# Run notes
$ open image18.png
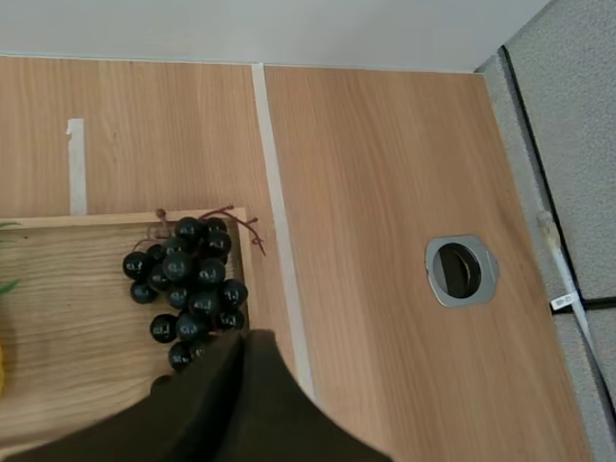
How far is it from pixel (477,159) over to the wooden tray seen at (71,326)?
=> 42.3 cm.
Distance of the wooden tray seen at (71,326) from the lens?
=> 31.4 cm.
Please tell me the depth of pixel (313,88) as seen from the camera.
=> 44.1 cm.
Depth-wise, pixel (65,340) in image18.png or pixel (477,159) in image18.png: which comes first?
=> Pixel (65,340) in image18.png.
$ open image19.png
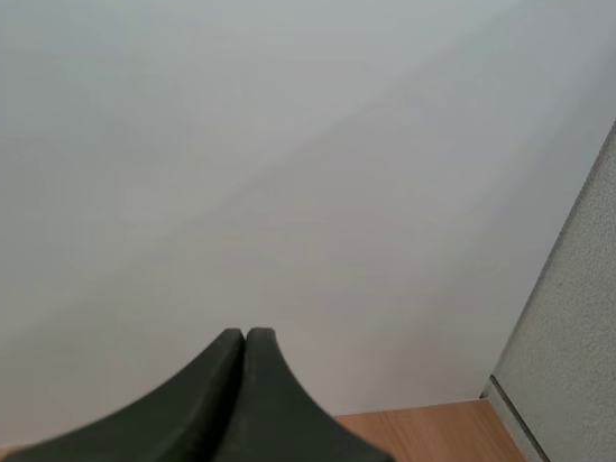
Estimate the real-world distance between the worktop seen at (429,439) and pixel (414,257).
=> 28.8 cm.
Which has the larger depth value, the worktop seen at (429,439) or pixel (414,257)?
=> The worktop seen at (429,439).
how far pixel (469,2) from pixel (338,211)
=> 20.8 cm.
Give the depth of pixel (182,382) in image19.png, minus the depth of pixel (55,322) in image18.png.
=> -23.1 cm.
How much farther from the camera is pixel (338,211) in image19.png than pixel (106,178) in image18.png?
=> 7.1 cm.
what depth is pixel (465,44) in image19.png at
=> 36.3 cm.
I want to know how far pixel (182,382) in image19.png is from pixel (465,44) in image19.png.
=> 37.1 cm.
